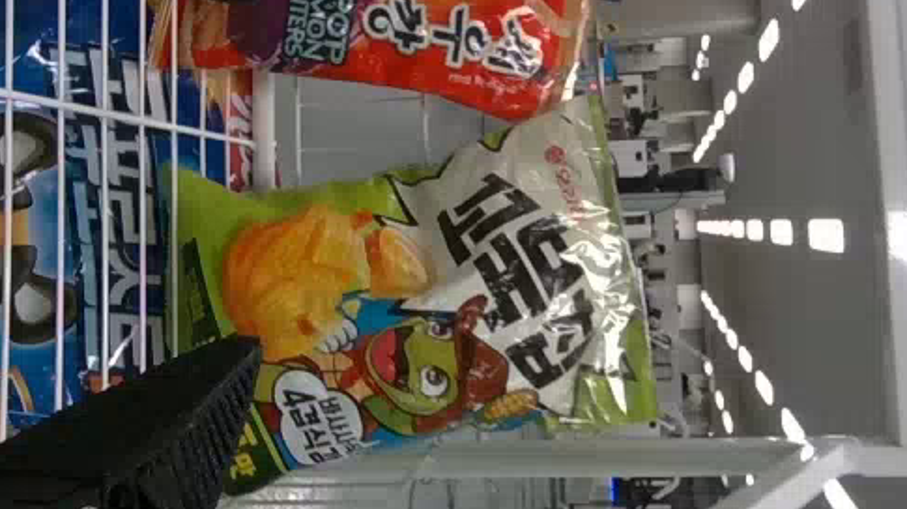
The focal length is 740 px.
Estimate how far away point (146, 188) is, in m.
0.377
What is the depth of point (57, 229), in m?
0.366
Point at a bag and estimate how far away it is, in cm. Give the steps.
Pixel: (417, 302)
Edge pixels: (179, 336), (629, 256)
Apparent size = sqrt((629 - 179)^2 + (336 - 256)^2) = 457 px
Physical size: about 21.3 cm
Distance from the camera = focal length * physical size / apparent size = 740 * 21.3 / 457 = 34.5 cm
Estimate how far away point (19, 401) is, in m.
0.355
